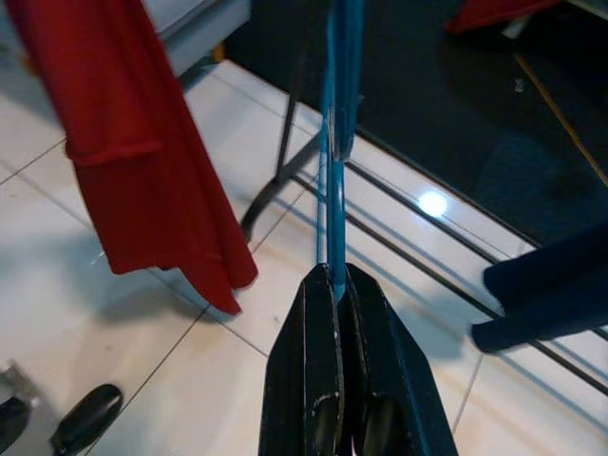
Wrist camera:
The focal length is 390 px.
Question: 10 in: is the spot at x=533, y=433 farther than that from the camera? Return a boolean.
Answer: true

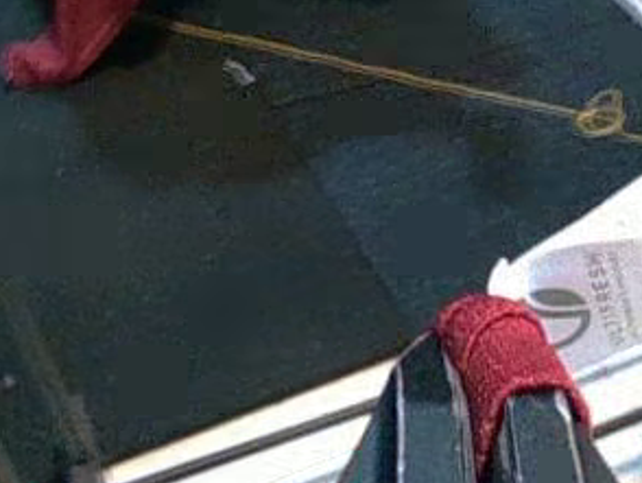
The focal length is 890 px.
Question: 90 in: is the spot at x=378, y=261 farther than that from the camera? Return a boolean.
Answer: false

